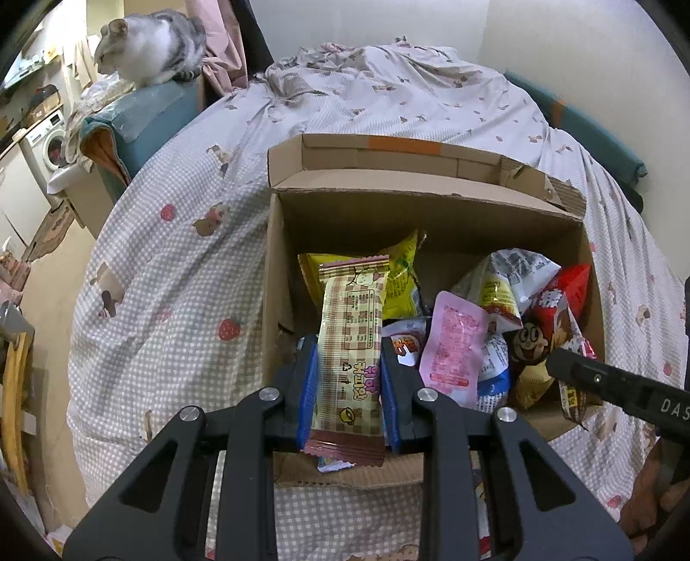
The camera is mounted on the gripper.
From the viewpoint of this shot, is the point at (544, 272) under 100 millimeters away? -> no
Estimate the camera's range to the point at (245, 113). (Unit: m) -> Its depth is about 0.485 meters.
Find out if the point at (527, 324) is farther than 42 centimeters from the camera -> no
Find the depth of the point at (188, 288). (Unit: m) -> 0.260 meters.
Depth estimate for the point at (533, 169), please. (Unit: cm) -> It's 25.1 centimeters away.
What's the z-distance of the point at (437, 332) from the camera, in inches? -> 6.7 inches, roughly.
